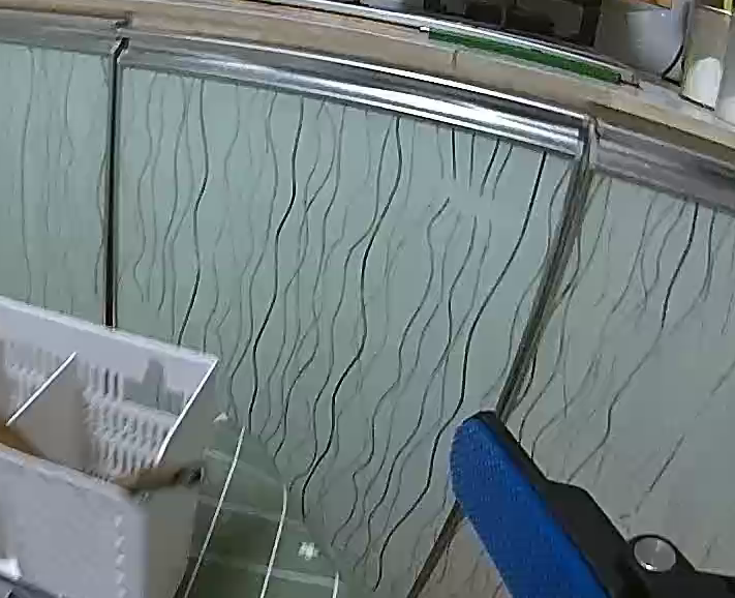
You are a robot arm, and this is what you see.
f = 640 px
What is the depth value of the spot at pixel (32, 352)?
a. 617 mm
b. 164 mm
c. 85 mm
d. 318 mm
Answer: d
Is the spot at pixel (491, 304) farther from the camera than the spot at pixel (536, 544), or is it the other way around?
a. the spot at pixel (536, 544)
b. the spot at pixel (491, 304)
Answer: b
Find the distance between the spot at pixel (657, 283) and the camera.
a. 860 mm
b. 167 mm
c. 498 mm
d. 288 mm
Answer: c
